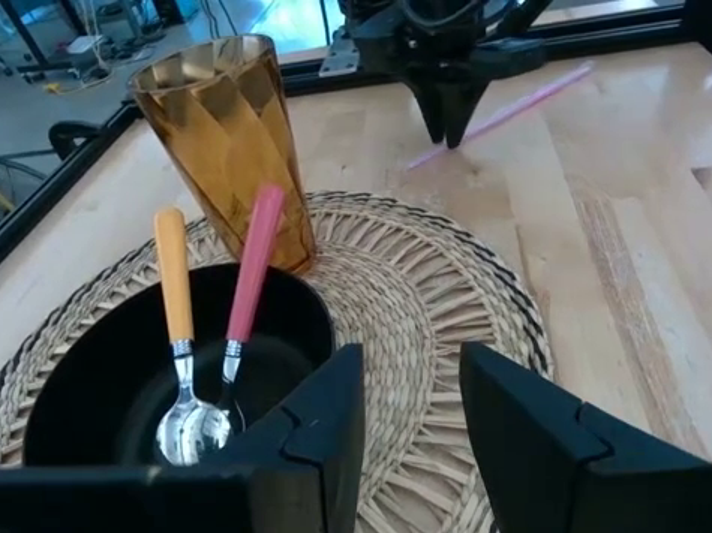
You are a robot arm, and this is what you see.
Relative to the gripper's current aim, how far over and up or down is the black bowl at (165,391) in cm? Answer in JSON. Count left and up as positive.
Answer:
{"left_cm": 13.5, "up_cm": -11.7}
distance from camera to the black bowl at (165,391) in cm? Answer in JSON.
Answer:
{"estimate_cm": 30.3}
